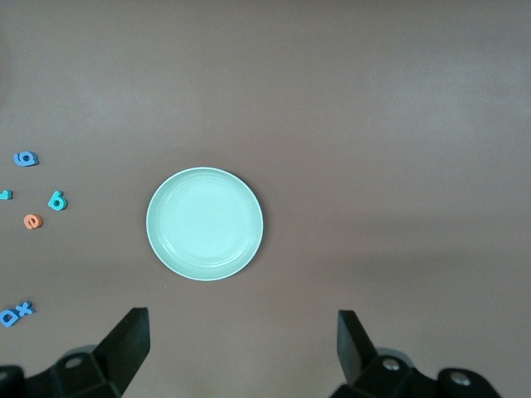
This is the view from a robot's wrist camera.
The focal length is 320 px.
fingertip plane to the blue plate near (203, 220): 40.2 cm.
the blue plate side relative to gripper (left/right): Left.
